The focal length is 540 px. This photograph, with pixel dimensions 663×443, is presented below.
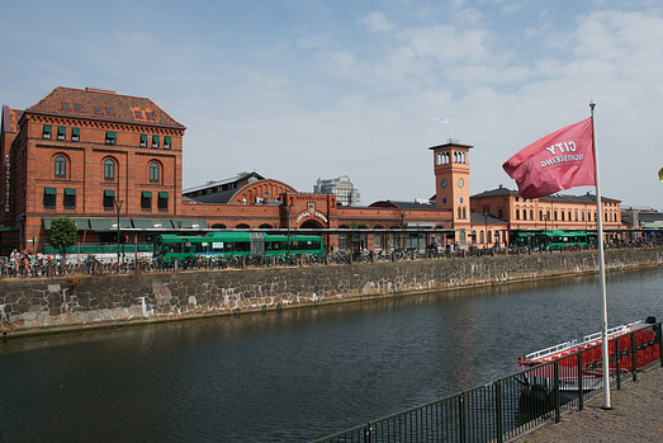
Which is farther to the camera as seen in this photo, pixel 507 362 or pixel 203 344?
pixel 203 344

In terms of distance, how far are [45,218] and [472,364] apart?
43.5 m

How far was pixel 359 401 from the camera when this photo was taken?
18592 mm

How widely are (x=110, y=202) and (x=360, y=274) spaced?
26.1 m

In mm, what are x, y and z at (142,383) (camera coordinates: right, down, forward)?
(-7422, 6399, 21952)

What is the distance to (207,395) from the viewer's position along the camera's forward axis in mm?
20063

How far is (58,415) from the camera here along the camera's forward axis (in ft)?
60.5

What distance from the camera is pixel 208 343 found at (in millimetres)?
29275

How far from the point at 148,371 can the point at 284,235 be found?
101 ft

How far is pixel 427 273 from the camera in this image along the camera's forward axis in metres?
53.5

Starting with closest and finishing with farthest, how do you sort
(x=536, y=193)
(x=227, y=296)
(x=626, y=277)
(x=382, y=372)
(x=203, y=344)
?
(x=536, y=193) < (x=382, y=372) < (x=203, y=344) < (x=227, y=296) < (x=626, y=277)

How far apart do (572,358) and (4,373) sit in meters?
22.3

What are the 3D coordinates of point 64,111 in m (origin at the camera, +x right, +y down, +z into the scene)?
(-25.66, -10.62, 53.41)

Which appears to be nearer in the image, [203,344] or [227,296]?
[203,344]

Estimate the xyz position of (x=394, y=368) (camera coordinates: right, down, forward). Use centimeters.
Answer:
(270, 623, 2301)

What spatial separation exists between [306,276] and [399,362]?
20.3 m

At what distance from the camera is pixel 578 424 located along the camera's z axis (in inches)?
459

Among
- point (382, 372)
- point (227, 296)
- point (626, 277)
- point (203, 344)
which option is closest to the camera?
point (382, 372)

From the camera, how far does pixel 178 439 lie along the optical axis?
52.6 feet

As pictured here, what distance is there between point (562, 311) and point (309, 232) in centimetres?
2759

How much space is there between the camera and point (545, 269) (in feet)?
221

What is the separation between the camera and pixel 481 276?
59.0 m

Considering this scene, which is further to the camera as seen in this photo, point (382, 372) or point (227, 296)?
point (227, 296)
